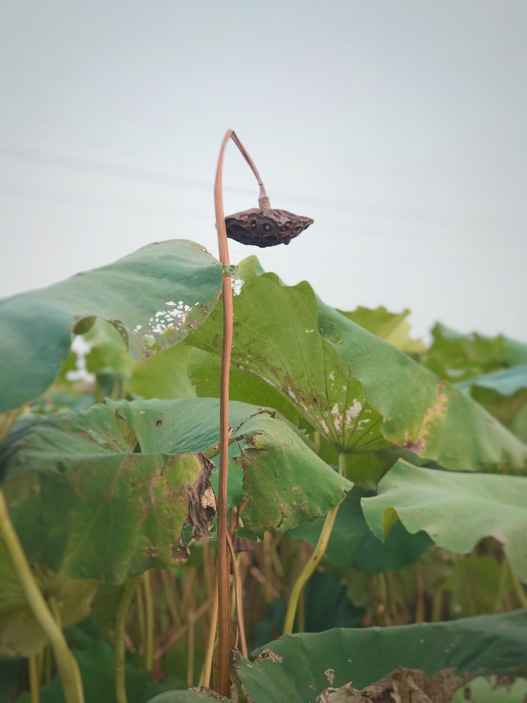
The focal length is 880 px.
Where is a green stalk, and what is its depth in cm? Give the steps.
Location: (313, 558)
Opposite edges: (284, 634), (345, 454)
Size in pixels = √((345 − 284)² + (634 − 454)²) = 190 px
Real size ≈ 25.1 cm
Distance from the camera = focal length × real size ÷ size in pixels = 880 × 25.1 ÷ 190 = 116.3 cm
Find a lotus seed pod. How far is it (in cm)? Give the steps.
Location: (265, 226)
Opposite edges: (226, 227), (312, 223)
Size in pixels = √((312 − 226)² + (227 − 223)²) = 86 px
Real size ≈ 9.2 cm
Distance from the camera = focal length × real size ÷ size in pixels = 880 × 9.2 ÷ 86 = 94.1 cm
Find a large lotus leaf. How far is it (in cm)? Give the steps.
Location: (259, 455)
Opposite edges: (117, 402), (339, 501)
Size in pixels = √((339 − 117)² + (501 − 402)²) = 243 px
Real size ≈ 28.7 cm
Distance from the camera = focal length × real size ÷ size in pixels = 880 × 28.7 ÷ 243 = 103.9 cm
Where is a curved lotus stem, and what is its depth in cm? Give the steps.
Location: (223, 420)
Opposite edges: (223, 694), (231, 129)
Size in pixels = √((231 − 223)² + (694 − 129)²) = 565 px
Real size ≈ 59.3 cm
Distance from the camera = focal length × real size ÷ size in pixels = 880 × 59.3 ÷ 565 = 92.4 cm
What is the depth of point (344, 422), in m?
1.308
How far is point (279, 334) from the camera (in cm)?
128.3
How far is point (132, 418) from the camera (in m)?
1.101
